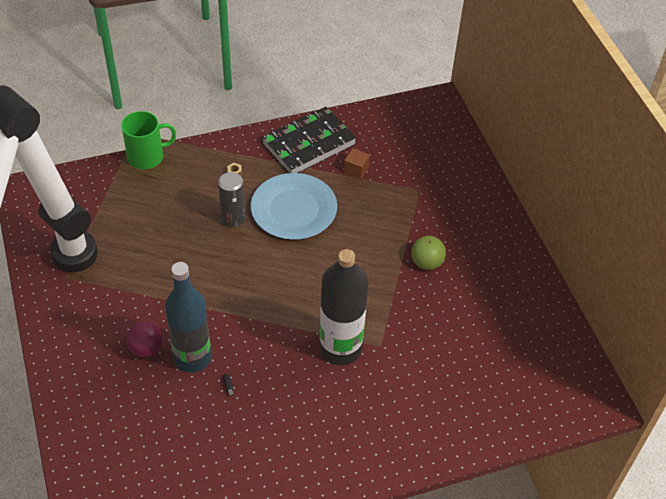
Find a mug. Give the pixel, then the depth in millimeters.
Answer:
(144,139), 2366 millimeters

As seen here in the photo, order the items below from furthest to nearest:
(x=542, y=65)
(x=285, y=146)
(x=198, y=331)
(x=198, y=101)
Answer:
(x=198, y=101), (x=285, y=146), (x=542, y=65), (x=198, y=331)

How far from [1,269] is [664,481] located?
6.498 ft

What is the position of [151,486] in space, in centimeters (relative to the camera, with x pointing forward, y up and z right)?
(196.2, -44.3, -33.9)

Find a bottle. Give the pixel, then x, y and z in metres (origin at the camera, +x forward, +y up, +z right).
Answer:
(343,310), at (1.979, -0.115, 0.020)

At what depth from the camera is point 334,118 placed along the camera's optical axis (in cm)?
253.1

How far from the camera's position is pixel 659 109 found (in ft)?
5.89

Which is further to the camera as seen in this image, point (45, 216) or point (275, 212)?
point (275, 212)

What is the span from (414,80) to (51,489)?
2182mm

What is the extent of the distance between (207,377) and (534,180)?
83.2 cm

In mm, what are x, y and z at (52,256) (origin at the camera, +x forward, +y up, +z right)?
(2252, -15, -602)

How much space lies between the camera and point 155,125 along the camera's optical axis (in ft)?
7.96

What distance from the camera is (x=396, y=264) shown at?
2297 mm

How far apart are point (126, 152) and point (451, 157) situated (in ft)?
2.49

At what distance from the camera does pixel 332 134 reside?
8.199 ft

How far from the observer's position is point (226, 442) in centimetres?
202.3

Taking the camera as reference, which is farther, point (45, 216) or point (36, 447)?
point (36, 447)

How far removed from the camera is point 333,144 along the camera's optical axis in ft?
8.13

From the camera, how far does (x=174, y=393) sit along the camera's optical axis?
2084 mm
